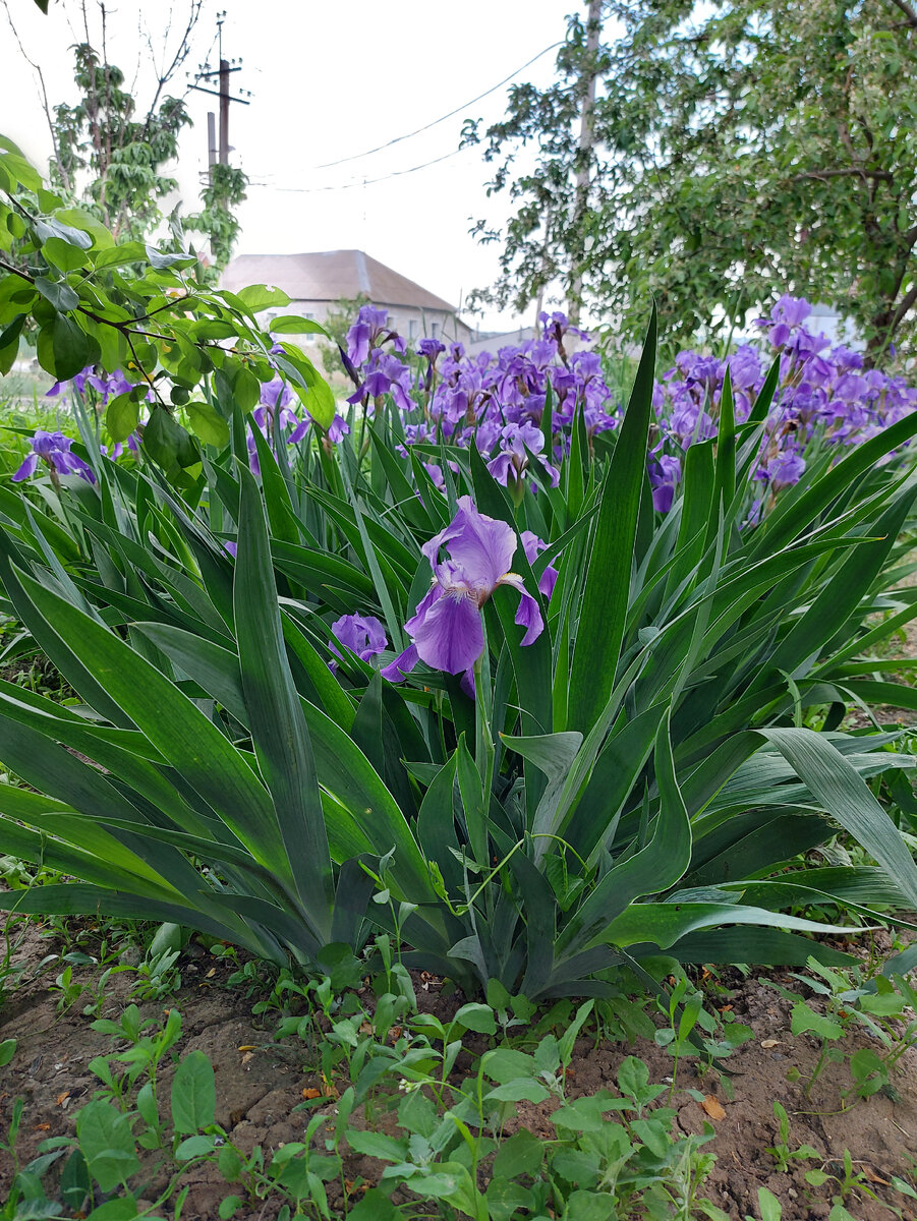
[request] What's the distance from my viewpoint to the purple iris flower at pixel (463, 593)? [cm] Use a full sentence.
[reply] From the lens, the purple iris flower at pixel (463, 593) is about 62.8 centimetres away.
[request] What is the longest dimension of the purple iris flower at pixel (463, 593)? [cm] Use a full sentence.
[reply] The length of the purple iris flower at pixel (463, 593) is about 12.0 centimetres.
